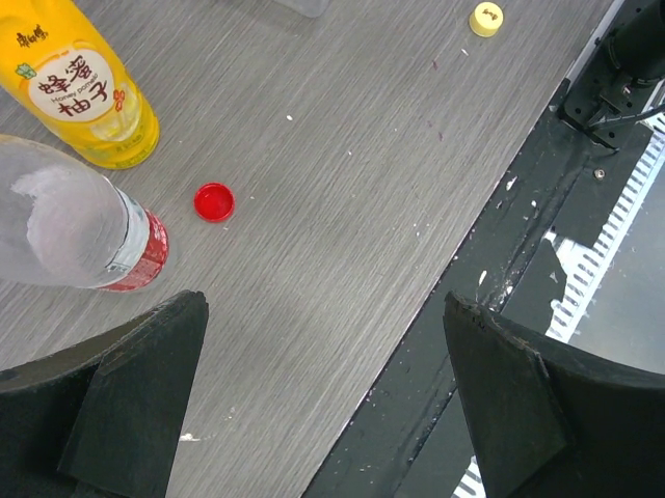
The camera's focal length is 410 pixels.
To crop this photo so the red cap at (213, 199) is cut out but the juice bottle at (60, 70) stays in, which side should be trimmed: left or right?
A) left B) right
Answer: B
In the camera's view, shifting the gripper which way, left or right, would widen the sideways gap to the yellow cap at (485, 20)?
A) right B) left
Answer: B
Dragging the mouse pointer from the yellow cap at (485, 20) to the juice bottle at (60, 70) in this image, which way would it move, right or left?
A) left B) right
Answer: A
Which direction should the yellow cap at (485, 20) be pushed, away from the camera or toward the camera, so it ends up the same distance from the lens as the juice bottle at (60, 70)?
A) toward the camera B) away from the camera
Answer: A
